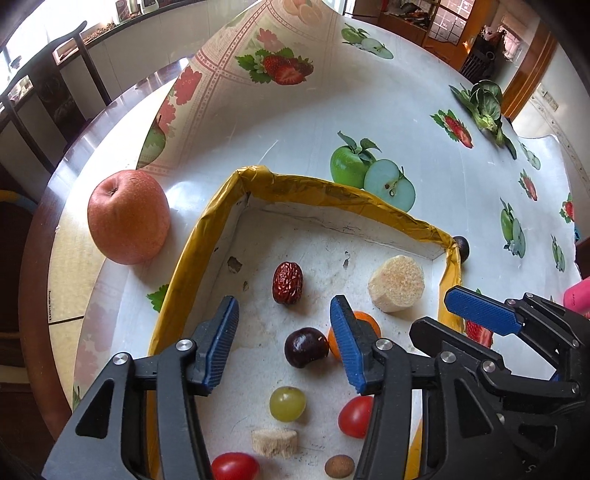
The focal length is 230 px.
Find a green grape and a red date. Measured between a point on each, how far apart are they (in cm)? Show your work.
Green grape: pixel (287, 403), depth ≈ 11.5 cm
Red date: pixel (288, 283), depth ≈ 14.8 cm
Gap in the image plane ≈ 7.2 cm
Depth gap = 14.8 - 11.5 = 3.3 cm
Distance = √(gap in the image plane² + depth gap²) = √(7.2² + 3.3²) = 7.9 cm
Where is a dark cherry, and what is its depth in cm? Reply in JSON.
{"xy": [305, 347], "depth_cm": 12.8}
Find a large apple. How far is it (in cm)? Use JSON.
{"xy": [128, 217], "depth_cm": 12.3}
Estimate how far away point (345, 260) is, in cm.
17.2
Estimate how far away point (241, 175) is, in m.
0.14
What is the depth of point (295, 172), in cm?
19.5
